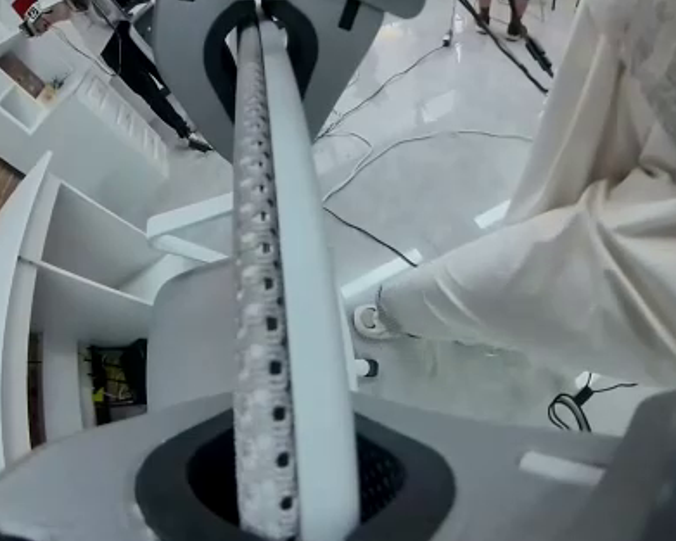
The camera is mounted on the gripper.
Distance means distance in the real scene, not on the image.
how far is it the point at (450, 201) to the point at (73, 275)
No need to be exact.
126 centimeters
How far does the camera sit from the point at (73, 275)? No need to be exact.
47 centimeters
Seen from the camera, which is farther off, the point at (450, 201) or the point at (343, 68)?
the point at (450, 201)
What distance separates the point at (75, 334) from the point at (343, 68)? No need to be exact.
123 centimeters
